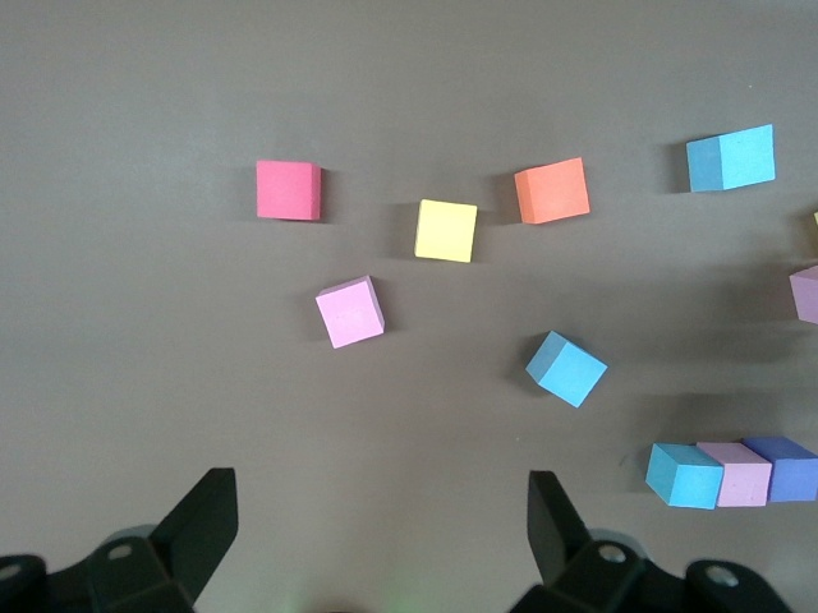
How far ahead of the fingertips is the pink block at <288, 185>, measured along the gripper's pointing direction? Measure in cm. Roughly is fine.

Something like 38 cm.

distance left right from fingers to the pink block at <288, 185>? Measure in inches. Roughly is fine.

Around 5 in left.

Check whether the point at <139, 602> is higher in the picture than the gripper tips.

No.

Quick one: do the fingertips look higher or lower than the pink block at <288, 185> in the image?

The fingertips are lower in the image.

